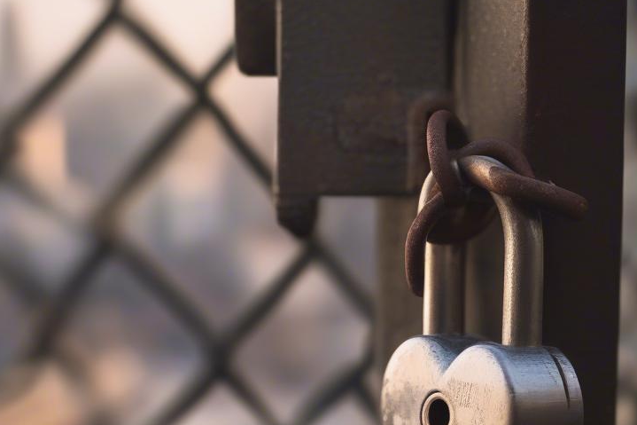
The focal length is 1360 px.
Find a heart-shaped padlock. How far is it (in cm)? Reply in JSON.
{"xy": [480, 394], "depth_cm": 26.3}
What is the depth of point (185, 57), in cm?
37.5
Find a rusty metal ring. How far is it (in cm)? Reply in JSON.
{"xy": [457, 196], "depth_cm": 27.3}
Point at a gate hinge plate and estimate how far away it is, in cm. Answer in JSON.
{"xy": [344, 37], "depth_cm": 30.2}
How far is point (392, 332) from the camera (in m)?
0.346
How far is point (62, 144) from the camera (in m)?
0.370
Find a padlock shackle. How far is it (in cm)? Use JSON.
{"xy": [518, 263], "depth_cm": 27.4}
